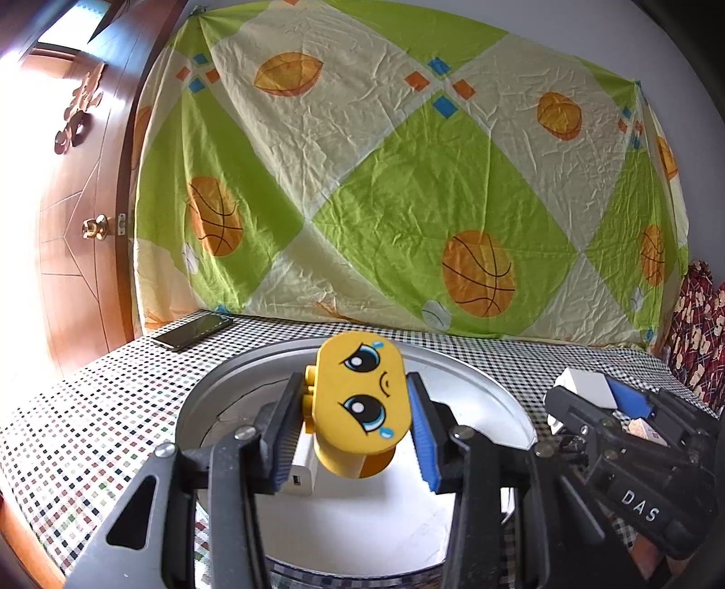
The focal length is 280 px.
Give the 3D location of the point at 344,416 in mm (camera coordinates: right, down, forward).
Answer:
(-4, 39, 97)

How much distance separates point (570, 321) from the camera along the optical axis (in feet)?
1.523

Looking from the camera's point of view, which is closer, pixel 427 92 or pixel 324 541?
pixel 324 541

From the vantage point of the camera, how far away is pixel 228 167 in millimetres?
443

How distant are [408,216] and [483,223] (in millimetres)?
134

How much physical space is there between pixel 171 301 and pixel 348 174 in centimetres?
48.6

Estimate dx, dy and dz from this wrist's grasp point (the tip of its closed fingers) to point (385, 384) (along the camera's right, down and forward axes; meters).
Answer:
(0.013, -0.005, -0.023)

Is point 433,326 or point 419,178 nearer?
point 419,178

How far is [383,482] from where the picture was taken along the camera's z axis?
0.185 metres

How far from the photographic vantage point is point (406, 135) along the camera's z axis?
40.1 centimetres

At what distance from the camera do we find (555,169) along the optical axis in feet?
1.252

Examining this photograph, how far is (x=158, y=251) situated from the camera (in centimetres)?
49.9

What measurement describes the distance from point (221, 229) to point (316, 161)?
0.221m

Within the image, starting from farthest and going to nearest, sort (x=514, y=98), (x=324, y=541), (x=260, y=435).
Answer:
(x=514, y=98)
(x=324, y=541)
(x=260, y=435)

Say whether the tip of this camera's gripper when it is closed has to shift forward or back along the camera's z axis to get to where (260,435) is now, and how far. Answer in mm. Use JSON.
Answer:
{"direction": "back", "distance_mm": 57}

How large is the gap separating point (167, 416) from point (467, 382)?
314mm

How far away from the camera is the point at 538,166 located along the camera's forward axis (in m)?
0.387

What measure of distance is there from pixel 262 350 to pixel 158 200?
476 mm

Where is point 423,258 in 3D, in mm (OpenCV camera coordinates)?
(120, -89, 462)

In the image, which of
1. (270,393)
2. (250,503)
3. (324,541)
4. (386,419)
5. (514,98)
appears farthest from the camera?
(514,98)

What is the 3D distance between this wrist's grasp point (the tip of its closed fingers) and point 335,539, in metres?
0.113

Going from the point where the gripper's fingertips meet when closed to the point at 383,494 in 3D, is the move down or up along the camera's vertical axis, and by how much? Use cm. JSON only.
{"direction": "down", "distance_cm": 10.3}

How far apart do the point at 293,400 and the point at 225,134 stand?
554 millimetres

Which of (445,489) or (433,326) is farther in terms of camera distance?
(433,326)

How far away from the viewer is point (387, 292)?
50.3 centimetres

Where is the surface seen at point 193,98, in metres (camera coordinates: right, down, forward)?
(-0.348, -0.458, 0.389)

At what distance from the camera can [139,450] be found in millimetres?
169
